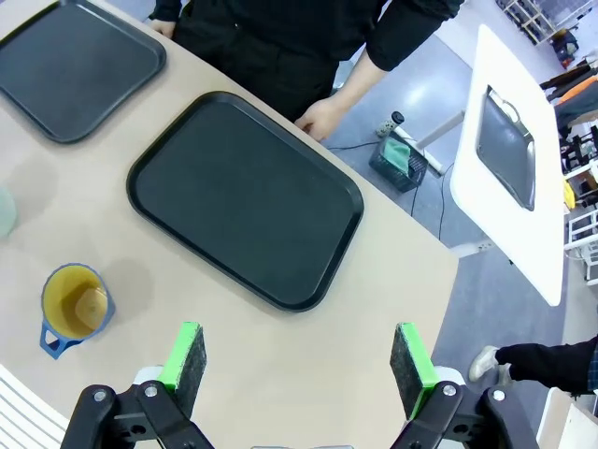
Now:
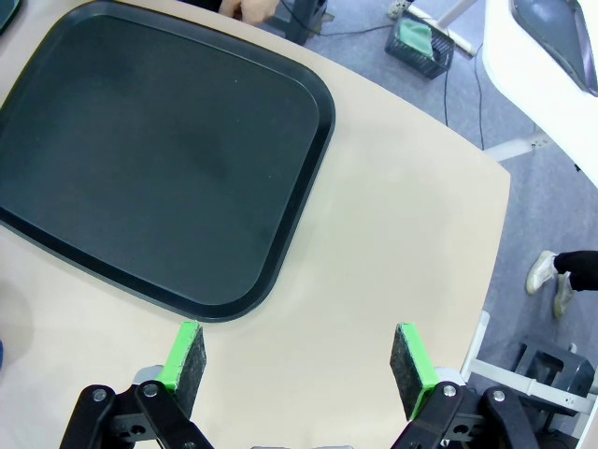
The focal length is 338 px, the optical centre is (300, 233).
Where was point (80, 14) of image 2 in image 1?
[213, 98]
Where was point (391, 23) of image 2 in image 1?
[377, 141]
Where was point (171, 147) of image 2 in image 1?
[274, 207]
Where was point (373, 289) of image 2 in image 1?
[374, 312]
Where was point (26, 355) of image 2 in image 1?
[137, 319]
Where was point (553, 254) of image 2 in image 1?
[495, 348]
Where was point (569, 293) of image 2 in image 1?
[508, 382]
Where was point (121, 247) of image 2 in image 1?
[236, 258]
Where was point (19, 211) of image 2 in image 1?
[161, 216]
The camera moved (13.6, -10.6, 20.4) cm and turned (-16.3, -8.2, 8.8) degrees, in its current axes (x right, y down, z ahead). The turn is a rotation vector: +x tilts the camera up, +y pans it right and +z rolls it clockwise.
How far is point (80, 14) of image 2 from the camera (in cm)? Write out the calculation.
Match in image 1: (213, 98)
Lens distortion: too large to triangulate
Depth ≈ 26.6 cm
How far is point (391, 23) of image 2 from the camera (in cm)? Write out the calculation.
Match in image 1: (377, 141)
Lens distortion: too large to triangulate
Depth ≈ 140.8 cm
